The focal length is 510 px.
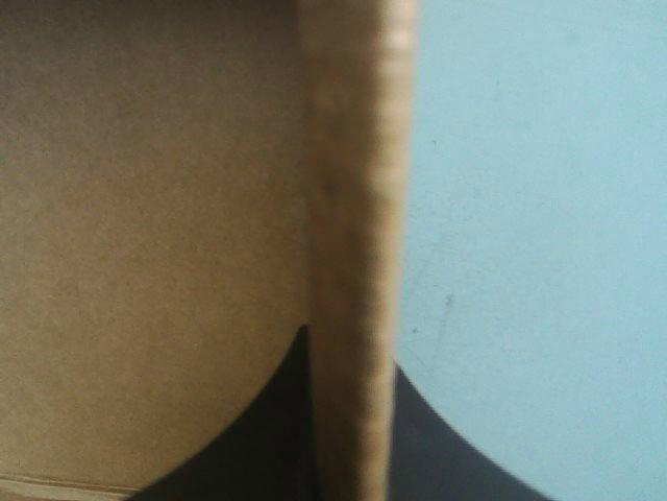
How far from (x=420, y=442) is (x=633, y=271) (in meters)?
0.426

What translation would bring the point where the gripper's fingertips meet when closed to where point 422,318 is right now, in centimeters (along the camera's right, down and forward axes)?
(7.2, 4.3, 29.8)

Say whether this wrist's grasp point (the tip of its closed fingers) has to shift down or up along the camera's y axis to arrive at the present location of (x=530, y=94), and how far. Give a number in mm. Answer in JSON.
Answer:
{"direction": "up", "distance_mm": 156}

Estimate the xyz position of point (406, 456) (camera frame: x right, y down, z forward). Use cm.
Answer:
(1.0, 3.2, 7.2)

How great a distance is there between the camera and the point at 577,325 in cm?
41.6

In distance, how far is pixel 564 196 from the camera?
45.2 cm

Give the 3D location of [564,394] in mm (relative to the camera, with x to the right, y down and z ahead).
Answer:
(178, 129, 399)

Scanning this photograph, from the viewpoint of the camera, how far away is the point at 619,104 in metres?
0.481

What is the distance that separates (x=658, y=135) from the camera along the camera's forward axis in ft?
1.542

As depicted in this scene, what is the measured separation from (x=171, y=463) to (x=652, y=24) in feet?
1.882

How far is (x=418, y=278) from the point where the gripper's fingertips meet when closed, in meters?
0.318

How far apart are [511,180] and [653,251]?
128mm

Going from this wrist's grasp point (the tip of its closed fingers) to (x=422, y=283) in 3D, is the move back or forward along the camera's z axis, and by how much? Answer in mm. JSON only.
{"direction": "forward", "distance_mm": 308}

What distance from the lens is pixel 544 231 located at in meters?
0.443

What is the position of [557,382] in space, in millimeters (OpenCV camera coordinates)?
(174, 121, 402)

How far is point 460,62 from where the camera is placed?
50.2 centimetres

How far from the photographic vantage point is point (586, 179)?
45.7cm

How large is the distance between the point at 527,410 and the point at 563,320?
0.077 metres

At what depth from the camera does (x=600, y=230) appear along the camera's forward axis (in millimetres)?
442

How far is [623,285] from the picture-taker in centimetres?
42.6

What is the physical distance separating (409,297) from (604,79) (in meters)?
0.284

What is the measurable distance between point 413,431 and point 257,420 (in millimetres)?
24

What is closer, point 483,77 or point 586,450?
point 586,450
